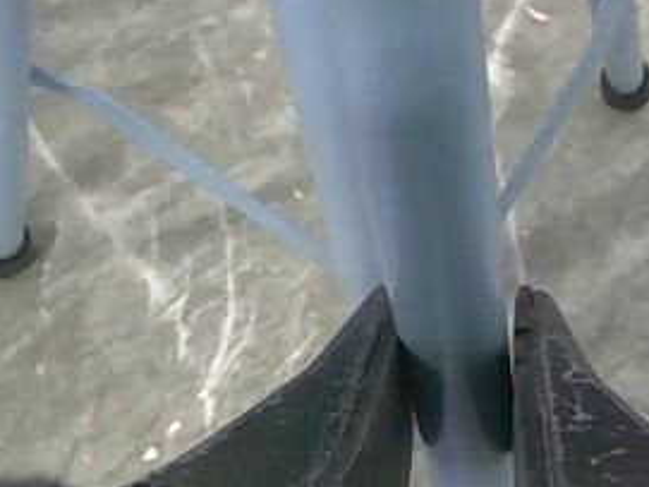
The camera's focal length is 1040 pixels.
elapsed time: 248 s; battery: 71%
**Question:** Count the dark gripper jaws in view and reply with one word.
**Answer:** Two

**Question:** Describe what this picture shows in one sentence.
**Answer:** A gripper's two dark, scuffed jaws are closed around a light-blue tube, with more light-blue legs and thin braces standing on a grey, streaked surface behind it.

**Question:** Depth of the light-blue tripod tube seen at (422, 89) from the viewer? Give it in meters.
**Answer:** 0.090 m

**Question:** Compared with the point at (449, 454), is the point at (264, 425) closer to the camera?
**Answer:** Yes

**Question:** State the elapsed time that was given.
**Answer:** The elapsed time is 248 s.

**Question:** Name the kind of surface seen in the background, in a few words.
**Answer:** Grey, streaked, stone-like floor

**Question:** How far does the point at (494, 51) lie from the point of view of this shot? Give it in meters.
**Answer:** 0.383 m

